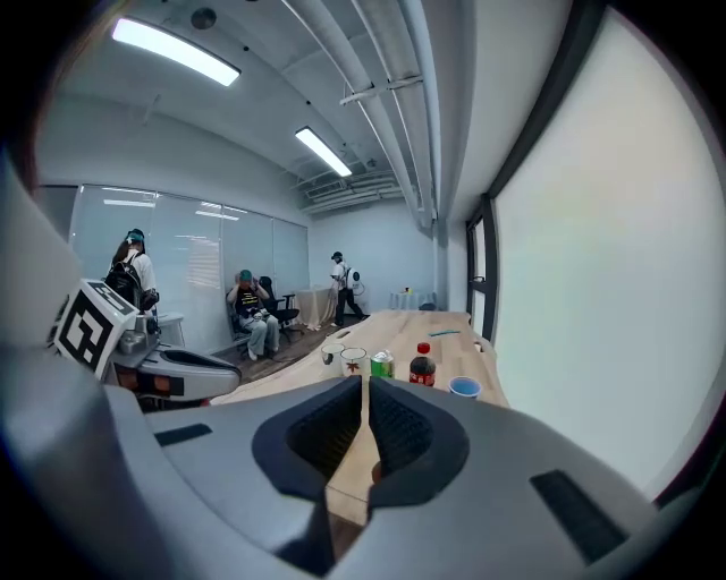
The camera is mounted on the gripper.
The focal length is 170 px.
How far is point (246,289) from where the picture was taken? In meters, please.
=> 2.16
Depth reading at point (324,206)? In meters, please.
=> 3.64
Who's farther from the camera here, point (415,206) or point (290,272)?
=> point (290,272)
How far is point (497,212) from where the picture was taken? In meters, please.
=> 1.20
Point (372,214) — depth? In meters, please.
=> 3.62
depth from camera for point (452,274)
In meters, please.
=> 2.29
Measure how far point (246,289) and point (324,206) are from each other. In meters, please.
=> 2.54
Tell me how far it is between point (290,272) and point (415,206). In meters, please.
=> 2.83
